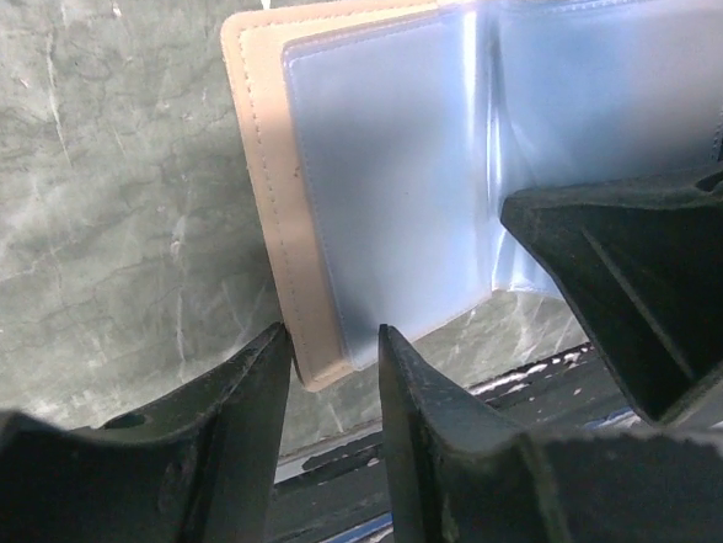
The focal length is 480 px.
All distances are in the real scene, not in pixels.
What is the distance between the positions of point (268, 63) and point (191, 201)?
0.041 meters

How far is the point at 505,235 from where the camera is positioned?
174mm

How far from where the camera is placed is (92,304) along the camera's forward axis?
12.9cm

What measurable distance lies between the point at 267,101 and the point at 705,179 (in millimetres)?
100

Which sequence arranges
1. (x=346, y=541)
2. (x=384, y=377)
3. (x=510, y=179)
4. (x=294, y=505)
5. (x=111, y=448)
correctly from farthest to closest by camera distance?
(x=346, y=541), (x=294, y=505), (x=510, y=179), (x=384, y=377), (x=111, y=448)

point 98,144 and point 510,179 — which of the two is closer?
point 98,144

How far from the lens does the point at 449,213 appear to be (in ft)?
0.530

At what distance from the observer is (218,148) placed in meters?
0.125

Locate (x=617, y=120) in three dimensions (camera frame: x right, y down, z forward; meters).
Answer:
(0.071, -0.042, 0.134)

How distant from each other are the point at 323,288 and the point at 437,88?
0.069m

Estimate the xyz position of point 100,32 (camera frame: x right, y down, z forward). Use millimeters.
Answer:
(-57, -52, 104)

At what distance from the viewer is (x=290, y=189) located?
0.135 metres

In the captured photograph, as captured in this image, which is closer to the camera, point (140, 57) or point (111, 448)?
point (111, 448)

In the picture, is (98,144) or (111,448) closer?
(111,448)

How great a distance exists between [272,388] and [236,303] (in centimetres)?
6.0

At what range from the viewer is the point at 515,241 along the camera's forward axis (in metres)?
0.174

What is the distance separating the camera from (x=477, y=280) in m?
0.182

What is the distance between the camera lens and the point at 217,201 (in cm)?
13.1

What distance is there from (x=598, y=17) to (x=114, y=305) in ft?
0.498

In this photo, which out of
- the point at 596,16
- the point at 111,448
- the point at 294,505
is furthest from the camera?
the point at 294,505

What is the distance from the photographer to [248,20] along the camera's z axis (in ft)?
0.377

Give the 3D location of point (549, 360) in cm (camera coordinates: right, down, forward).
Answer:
(8.9, 4.2, 22.9)

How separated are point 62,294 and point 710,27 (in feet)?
0.570
